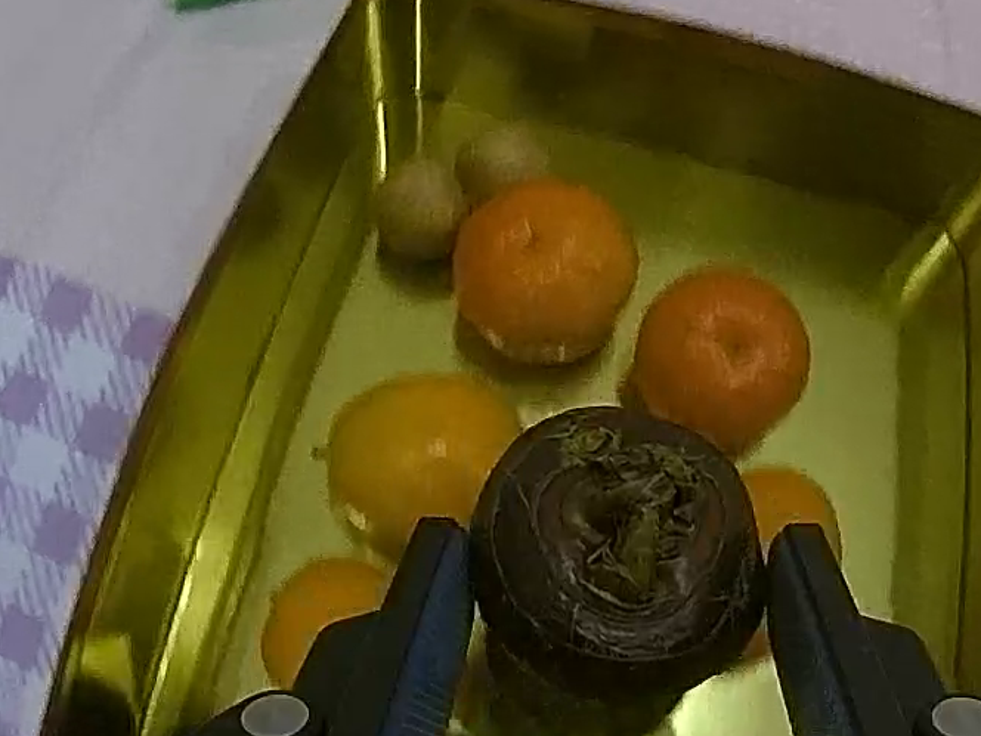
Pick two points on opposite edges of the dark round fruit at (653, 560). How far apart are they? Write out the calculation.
Actual size: about 3.8 cm
Endpoints: (478, 604), (758, 534)
Apparent size = sqrt((758 - 478)^2 + (604 - 534)^2) = 289 px
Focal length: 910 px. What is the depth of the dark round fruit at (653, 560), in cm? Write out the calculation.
Distance from the camera = focal length * actual size / apparent size = 910 * 3.8 / 289 = 12.0 cm
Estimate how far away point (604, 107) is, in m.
0.245
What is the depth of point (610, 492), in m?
0.115
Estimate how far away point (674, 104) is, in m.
0.240
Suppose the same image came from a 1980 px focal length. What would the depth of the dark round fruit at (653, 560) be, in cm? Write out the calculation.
Distance from the camera = focal length * actual size / apparent size = 1980 * 3.8 / 289 = 26.0 cm
